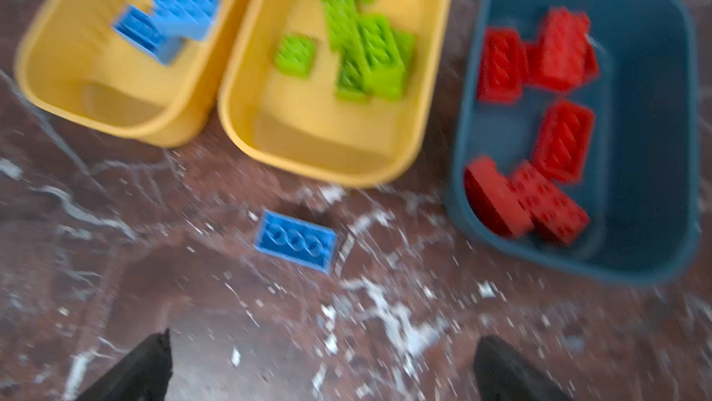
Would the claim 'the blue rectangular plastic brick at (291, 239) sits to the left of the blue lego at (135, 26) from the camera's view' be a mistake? yes
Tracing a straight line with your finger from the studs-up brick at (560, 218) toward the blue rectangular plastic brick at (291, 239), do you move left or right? left
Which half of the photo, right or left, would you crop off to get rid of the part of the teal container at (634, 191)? right
